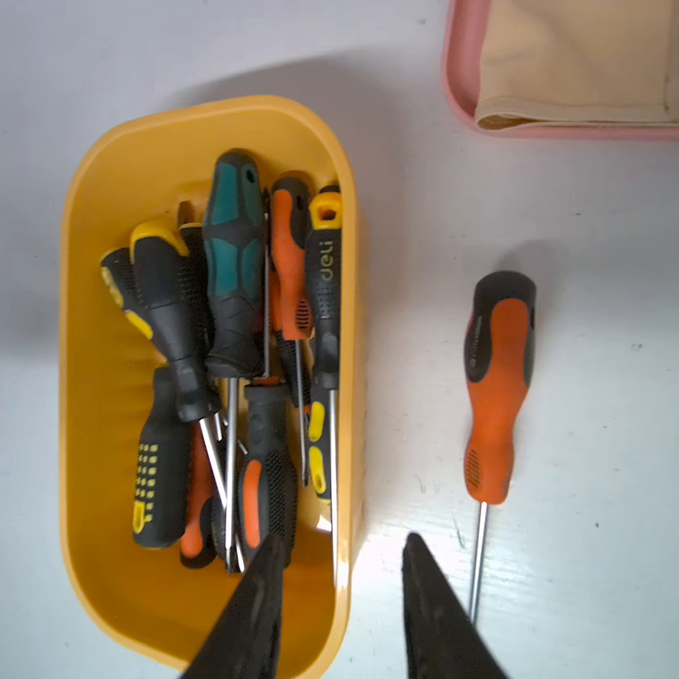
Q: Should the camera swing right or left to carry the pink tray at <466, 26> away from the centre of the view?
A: left
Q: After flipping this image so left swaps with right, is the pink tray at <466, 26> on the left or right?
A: left
